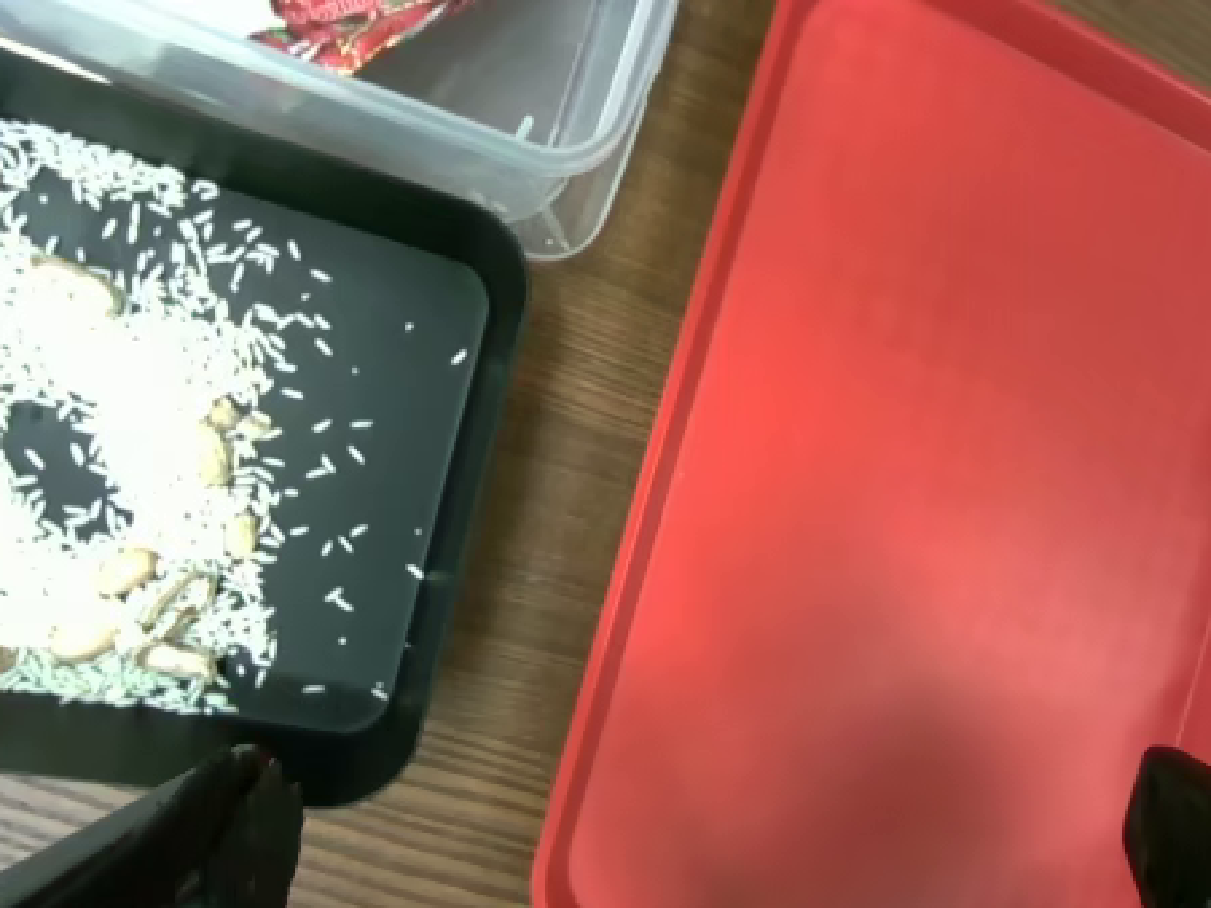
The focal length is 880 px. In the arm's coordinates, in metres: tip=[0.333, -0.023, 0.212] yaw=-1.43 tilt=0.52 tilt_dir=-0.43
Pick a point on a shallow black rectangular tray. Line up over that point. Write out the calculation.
Shallow black rectangular tray: pixel (457, 541)
Spot straight below the gripper: (524, 563)
Error right in the picture ≈ -0.024 m
Error up in the picture ≈ 0.010 m
Picture right, in the arm's axes = (cos(yaw), sin(yaw)) = (cos(-1.43), sin(-1.43)) = (0.140, -0.990)
Picture up, in the arm's axes = (-sin(yaw), cos(yaw)) = (0.990, 0.140)
Move = error right * picture right + error up * picture up = -0.024 * (0.140, -0.990) + 0.010 * (0.990, 0.140) = (0.007, 0.025) m
Target = tip + move = (0.333, -0.023) + (0.007, 0.025) = (0.340, 0.002) m
Distance to move = sqrt(0.007^2 + 0.025^2) = 0.026 m
Lined up before moving (within 0.02 m)? 0.026 >= 0.02, so no
